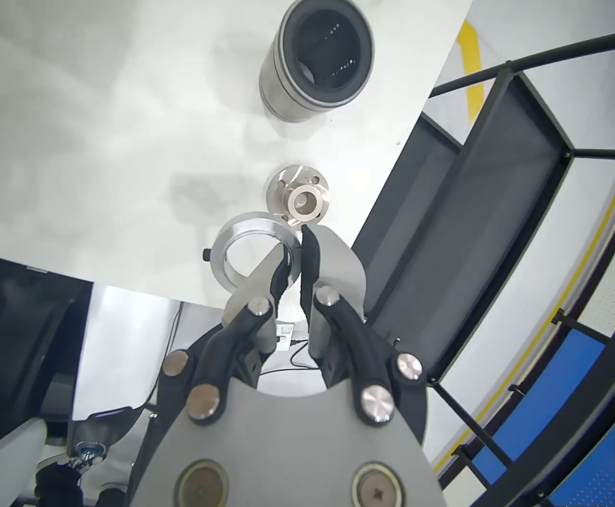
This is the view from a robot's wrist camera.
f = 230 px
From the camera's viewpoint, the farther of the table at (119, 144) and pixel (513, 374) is pixel (513, 374).
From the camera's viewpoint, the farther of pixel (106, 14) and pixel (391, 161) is pixel (391, 161).
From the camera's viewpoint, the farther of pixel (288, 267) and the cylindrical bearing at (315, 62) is the cylindrical bearing at (315, 62).
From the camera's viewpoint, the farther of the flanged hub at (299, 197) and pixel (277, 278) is the flanged hub at (299, 197).
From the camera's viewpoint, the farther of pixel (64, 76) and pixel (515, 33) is pixel (515, 33).
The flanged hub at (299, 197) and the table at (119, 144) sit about 13.5 cm from each other.
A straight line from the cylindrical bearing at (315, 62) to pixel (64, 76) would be 16.6 cm long.
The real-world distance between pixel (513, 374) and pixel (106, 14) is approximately 292.0 cm.
